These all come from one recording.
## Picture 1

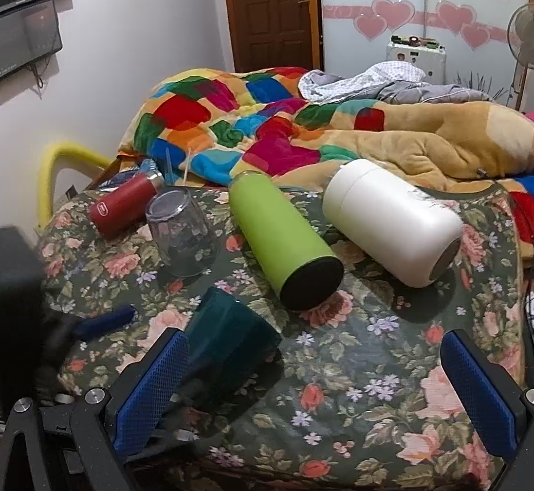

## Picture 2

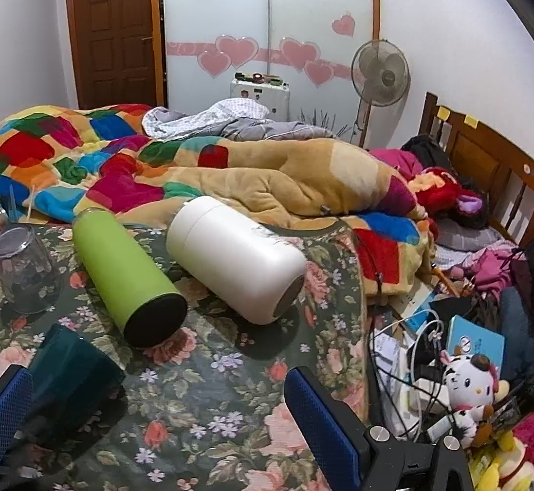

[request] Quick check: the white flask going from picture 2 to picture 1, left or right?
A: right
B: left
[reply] A
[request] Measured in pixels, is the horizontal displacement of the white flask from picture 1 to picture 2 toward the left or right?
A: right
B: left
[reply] B
